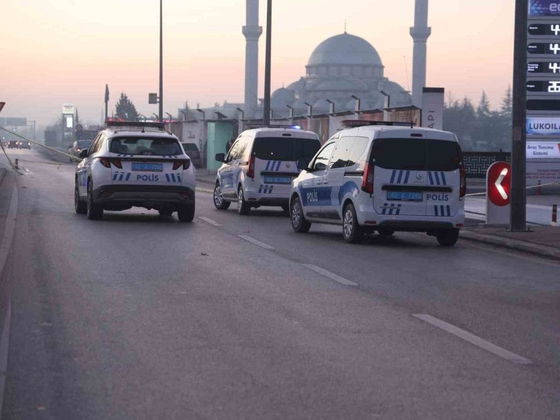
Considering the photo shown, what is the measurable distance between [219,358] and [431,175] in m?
9.18

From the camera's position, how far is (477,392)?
5749 millimetres

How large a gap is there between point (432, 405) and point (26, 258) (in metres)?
7.71

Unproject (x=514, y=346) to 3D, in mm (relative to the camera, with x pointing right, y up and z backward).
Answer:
(1601, -933, -7234)

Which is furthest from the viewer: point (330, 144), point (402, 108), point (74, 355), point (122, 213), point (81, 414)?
point (402, 108)

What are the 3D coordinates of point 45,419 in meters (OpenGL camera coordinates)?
(-1.11, -0.99, -5.00)

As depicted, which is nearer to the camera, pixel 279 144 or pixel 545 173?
pixel 279 144

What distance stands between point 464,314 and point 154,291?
2807 millimetres

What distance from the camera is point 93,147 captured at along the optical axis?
19.9 meters

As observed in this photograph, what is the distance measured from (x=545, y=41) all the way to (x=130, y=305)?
2905 cm

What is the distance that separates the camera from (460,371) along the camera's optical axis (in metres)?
6.33

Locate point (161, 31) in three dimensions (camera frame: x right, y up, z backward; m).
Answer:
(-6.33, 9.48, -56.16)

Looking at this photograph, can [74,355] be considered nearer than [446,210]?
Yes

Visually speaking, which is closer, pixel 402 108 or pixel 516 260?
pixel 516 260

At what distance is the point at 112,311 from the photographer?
27.4 feet

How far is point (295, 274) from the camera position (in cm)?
1118

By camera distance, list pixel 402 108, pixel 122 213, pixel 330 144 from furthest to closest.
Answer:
pixel 402 108 > pixel 122 213 > pixel 330 144

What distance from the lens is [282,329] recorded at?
7.67 meters

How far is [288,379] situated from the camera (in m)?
5.97

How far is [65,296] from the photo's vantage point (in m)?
9.08

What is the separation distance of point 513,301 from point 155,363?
4.39 meters

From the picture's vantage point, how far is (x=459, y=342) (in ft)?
24.1

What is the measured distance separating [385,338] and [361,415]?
7.44 feet
